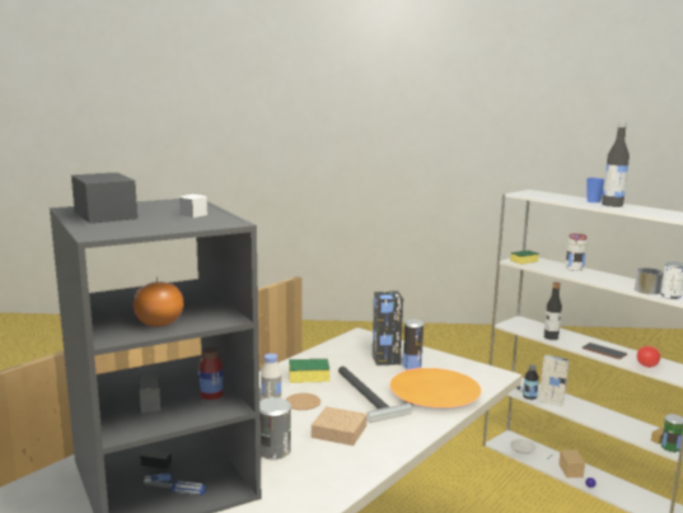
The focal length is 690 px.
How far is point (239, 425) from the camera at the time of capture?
133.9 cm

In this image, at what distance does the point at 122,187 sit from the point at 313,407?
744mm

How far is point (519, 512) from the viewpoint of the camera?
101.60 inches

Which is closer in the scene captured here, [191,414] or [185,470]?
[191,414]

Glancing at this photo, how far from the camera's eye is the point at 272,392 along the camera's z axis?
1674mm

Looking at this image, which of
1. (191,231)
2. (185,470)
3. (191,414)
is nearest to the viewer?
(191,231)

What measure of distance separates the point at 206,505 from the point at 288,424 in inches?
9.50

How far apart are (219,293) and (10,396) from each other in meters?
0.615

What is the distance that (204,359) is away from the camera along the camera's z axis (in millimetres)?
1291

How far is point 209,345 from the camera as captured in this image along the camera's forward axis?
145.2 cm

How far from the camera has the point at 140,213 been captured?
1.258 metres

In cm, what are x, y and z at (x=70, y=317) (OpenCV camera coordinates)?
(-47.1, 10.6, 121.1)

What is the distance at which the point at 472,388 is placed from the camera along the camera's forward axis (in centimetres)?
175.4

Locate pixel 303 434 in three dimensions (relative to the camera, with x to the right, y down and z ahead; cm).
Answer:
(-8.5, 39.8, 154.3)

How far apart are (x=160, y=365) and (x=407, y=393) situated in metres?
0.620

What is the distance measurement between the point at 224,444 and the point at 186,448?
0.288 ft

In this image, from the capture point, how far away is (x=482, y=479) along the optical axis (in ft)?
9.160

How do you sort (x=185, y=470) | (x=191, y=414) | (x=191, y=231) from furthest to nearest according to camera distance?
(x=185, y=470)
(x=191, y=414)
(x=191, y=231)

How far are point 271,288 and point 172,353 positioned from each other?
0.410 m

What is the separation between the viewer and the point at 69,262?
3.745 ft

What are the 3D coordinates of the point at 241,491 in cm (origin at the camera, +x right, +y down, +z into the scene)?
(-19.1, 44.7, 131.1)

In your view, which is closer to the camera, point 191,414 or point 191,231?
point 191,231
